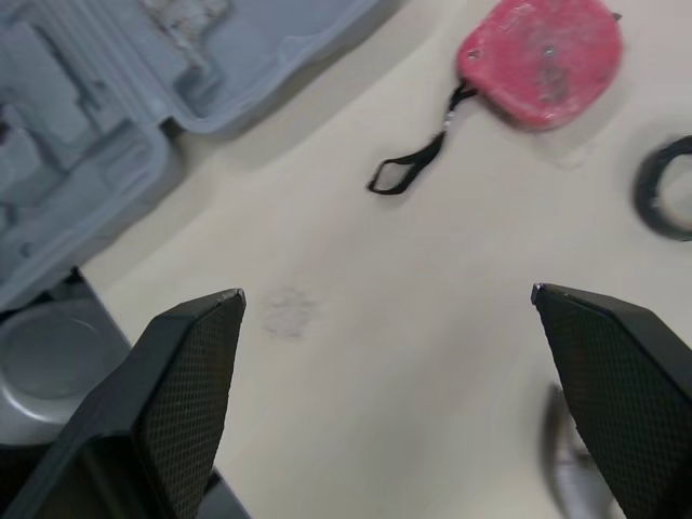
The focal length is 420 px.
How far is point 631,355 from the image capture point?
0.222 ft

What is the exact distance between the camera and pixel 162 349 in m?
0.067

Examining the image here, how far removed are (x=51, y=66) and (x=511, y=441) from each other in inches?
10.24

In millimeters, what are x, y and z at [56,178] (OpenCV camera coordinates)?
(-132, -37, 193)

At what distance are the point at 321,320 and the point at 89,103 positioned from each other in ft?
0.471

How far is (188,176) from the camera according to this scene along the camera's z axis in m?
0.197

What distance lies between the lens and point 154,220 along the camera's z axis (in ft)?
0.646

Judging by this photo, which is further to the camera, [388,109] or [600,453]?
[388,109]

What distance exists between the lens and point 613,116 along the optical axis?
0.182 meters

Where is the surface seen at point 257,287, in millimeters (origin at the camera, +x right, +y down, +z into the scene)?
(-40, 12, 191)

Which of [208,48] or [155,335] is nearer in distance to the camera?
[155,335]

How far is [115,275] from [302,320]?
0.090 metres

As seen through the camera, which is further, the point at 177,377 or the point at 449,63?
the point at 449,63

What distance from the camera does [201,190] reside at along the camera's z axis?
0.195m

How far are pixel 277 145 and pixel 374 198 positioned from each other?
5.0 centimetres

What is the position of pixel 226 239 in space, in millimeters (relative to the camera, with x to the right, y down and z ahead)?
(-54, -9, 193)

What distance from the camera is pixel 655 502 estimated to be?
63 mm

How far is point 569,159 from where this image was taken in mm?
183

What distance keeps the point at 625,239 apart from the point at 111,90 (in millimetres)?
228

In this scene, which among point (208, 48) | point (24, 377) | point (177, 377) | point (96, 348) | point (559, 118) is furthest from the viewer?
point (96, 348)

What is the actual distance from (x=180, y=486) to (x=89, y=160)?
0.578 ft

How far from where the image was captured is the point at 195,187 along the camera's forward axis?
0.196 m

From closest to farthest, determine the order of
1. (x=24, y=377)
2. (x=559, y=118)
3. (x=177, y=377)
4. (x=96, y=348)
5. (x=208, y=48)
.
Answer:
(x=177, y=377), (x=559, y=118), (x=208, y=48), (x=24, y=377), (x=96, y=348)
